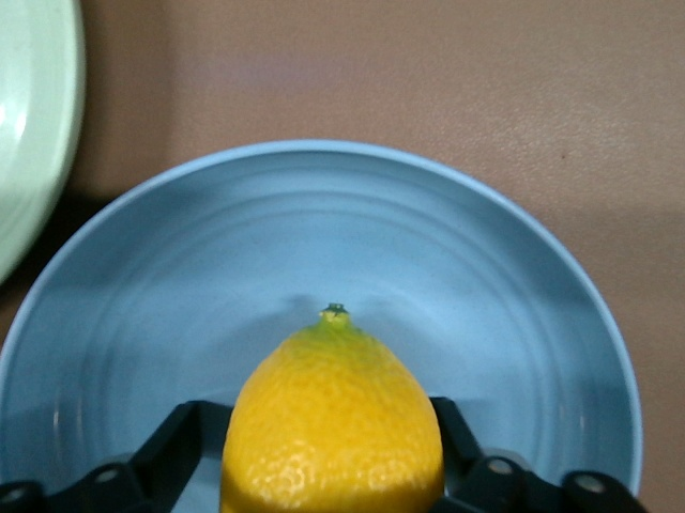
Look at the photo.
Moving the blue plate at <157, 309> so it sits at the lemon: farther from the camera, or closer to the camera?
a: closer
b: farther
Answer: a
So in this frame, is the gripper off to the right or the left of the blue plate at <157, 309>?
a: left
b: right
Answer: b
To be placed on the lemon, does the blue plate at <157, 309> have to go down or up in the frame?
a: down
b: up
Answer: a
